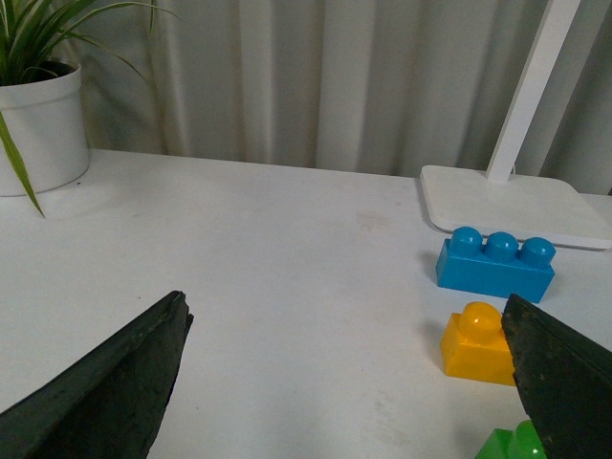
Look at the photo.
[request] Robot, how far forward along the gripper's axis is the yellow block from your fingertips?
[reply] 116 millimetres or so.
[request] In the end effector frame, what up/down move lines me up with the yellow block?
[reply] Nudge it 136 millimetres down.
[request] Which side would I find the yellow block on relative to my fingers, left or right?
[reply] Should be right.
